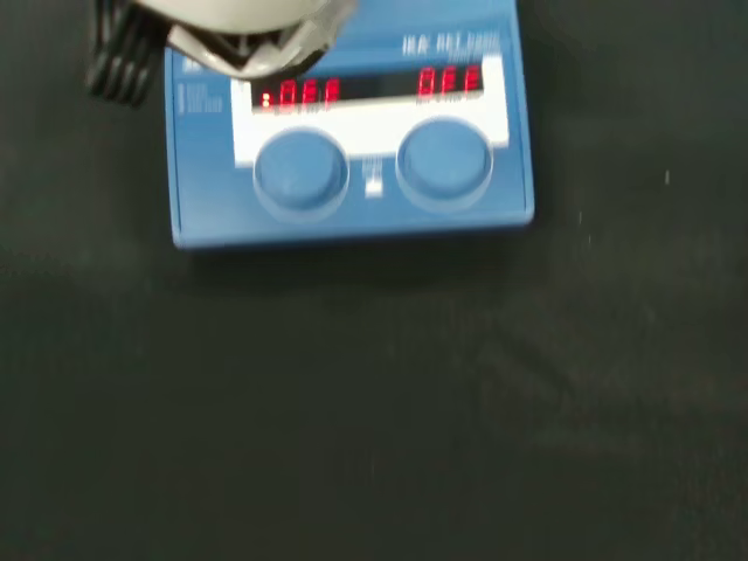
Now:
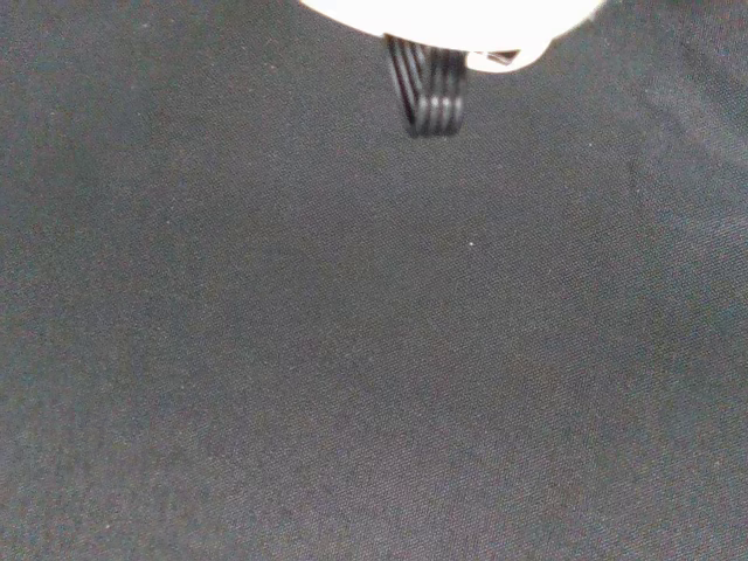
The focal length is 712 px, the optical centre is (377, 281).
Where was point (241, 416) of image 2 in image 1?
out of view
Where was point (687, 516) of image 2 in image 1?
out of view
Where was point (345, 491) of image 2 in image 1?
out of view
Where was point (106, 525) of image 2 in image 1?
out of view
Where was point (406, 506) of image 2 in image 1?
out of view
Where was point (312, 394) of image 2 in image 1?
out of view
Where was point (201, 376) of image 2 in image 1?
out of view
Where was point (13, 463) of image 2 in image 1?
out of view
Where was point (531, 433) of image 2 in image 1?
out of view
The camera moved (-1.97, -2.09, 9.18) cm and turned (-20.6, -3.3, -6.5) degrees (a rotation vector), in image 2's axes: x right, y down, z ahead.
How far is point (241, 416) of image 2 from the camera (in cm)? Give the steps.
Match in image 1: out of view, so can't triangulate
Estimated depth ≈ 21.2 cm
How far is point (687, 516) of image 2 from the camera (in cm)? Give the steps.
Match in image 1: out of view, so can't triangulate
Estimated depth ≈ 20.5 cm
